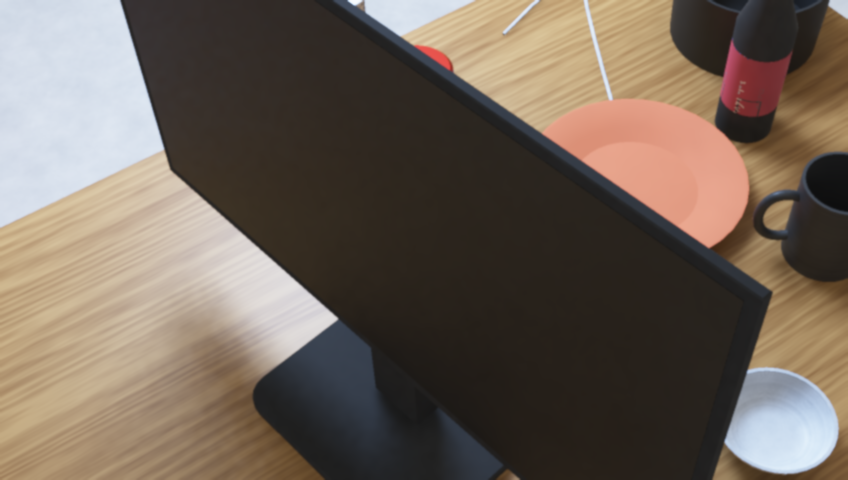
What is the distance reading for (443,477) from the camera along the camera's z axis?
1.014 meters

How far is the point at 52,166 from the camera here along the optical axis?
2.120 metres

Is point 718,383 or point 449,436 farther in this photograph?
point 449,436

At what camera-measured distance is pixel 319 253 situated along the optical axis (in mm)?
958

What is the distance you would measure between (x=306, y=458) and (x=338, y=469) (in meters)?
0.031

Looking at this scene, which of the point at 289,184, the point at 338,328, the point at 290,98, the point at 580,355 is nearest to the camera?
the point at 580,355

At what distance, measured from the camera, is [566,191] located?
630mm

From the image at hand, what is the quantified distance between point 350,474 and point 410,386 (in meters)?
0.094

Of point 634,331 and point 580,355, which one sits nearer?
point 634,331

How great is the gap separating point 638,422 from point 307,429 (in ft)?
1.343

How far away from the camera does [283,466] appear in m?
1.038

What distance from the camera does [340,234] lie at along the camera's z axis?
90.1 centimetres

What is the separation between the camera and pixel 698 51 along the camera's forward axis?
132.1 cm

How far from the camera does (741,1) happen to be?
4.588ft

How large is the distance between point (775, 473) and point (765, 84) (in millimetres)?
409

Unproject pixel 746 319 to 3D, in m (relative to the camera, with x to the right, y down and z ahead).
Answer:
(0.156, 0.038, 0.576)

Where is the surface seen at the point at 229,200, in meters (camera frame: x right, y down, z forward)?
(-0.172, -0.035, 1.050)
